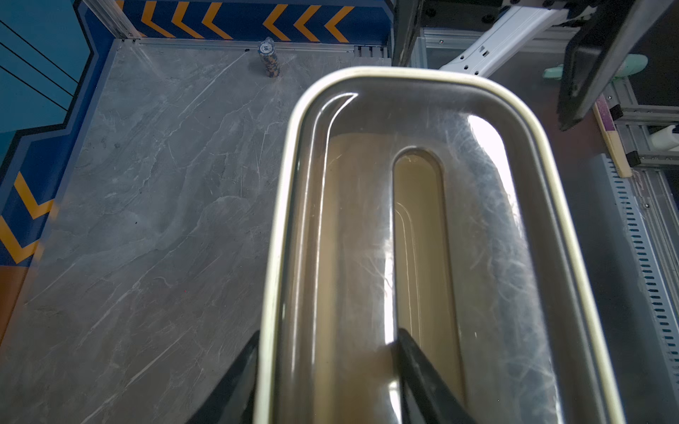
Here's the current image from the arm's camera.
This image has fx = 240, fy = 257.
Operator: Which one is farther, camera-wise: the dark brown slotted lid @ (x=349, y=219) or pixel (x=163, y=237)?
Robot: Pixel (x=163, y=237)
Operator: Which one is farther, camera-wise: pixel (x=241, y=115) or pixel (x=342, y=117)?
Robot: Pixel (x=241, y=115)
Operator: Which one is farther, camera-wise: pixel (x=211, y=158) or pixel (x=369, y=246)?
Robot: Pixel (x=211, y=158)
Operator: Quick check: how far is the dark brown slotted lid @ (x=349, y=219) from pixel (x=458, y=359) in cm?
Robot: ~6.1 cm
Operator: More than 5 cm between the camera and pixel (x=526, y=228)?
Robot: Yes
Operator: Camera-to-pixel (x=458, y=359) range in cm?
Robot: ~8.5 cm
